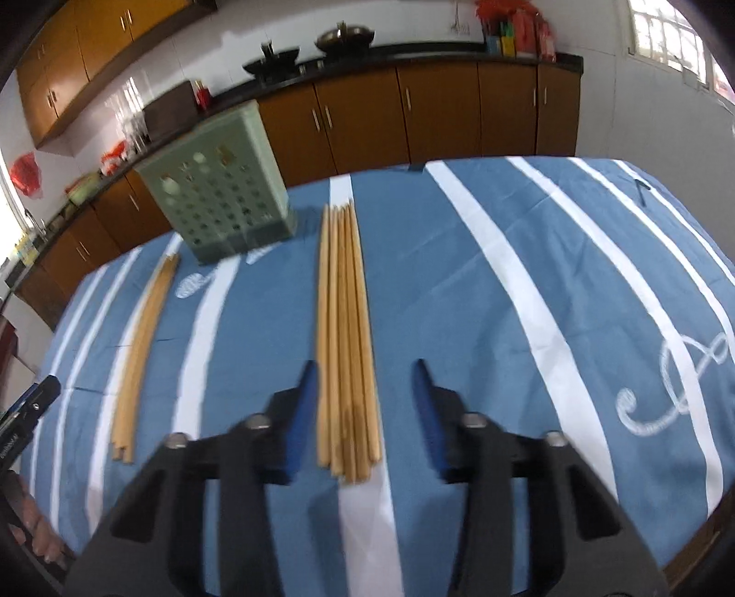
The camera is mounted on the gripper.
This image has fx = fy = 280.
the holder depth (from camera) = 242 mm
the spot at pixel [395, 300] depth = 206 mm
